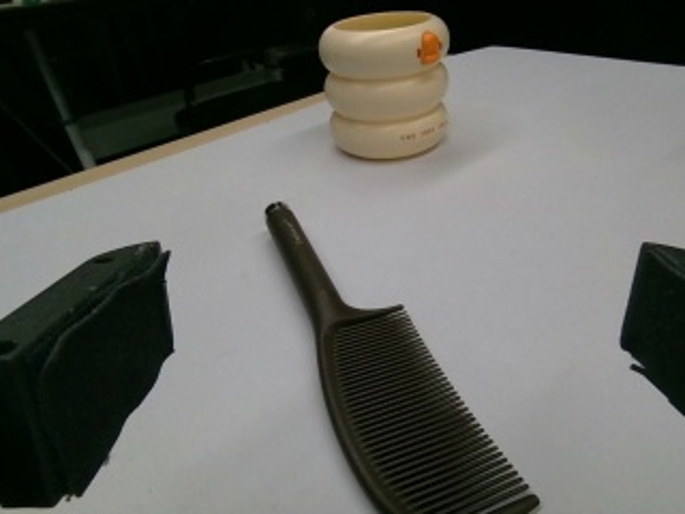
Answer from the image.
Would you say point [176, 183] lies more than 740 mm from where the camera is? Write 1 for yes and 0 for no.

0

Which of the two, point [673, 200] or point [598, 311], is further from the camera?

Point [673, 200]

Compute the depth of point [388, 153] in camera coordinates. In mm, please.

About 375 mm

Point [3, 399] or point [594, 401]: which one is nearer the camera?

Point [3, 399]

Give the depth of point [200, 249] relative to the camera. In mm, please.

About 305 mm

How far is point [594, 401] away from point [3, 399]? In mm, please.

About 190 mm

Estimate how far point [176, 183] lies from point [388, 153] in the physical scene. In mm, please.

About 179 mm

